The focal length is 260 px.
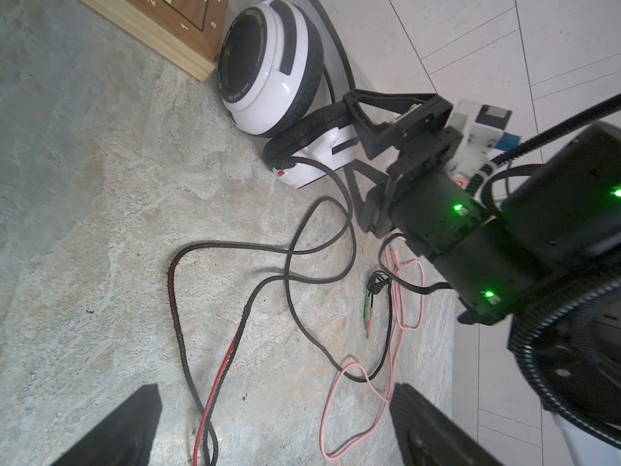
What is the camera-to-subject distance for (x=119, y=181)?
183mm

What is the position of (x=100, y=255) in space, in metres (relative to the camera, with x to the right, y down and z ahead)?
(-0.153, 0.015, 0.170)

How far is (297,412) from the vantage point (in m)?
0.305

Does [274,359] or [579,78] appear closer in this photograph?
[274,359]

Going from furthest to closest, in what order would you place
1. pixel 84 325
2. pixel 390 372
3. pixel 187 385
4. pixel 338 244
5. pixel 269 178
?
pixel 390 372, pixel 338 244, pixel 269 178, pixel 187 385, pixel 84 325

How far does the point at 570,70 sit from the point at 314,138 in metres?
0.502

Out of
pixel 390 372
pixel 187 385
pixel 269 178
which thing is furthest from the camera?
pixel 390 372

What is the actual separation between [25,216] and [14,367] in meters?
0.086

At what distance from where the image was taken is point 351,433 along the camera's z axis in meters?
0.384

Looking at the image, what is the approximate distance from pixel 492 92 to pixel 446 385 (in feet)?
2.098

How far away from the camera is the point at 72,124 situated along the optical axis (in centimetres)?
16.5

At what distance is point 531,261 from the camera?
197mm

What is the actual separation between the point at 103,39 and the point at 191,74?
0.067m

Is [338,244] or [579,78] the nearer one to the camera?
[338,244]

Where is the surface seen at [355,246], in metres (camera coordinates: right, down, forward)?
(0.067, 0.021, 0.425)

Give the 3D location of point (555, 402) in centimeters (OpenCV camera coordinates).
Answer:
(16.2, 10.6, 19.2)

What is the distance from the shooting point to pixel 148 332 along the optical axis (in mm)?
189

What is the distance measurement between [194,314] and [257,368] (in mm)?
95

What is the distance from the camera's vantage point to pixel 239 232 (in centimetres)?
26.3

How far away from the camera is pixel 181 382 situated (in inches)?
8.09

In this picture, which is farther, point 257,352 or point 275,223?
point 275,223

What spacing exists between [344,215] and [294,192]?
112 mm

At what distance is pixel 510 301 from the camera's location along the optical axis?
198 millimetres
